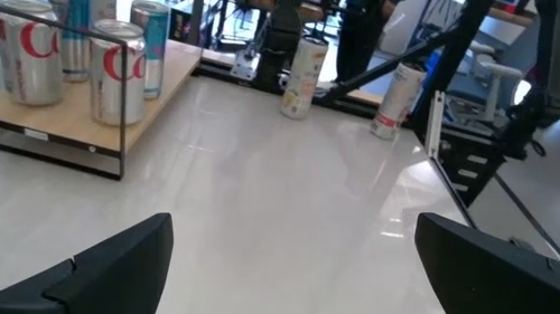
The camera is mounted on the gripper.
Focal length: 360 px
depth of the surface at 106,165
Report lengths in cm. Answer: The depth is 46.7 centimetres.
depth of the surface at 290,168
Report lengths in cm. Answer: The depth is 61.4 centimetres.
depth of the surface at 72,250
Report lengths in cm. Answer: The depth is 35.4 centimetres.
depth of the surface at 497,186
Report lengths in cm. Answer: The depth is 272.7 centimetres.
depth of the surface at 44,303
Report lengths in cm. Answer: The depth is 5.4 centimetres.
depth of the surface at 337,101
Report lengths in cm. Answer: The depth is 90.5 centimetres.
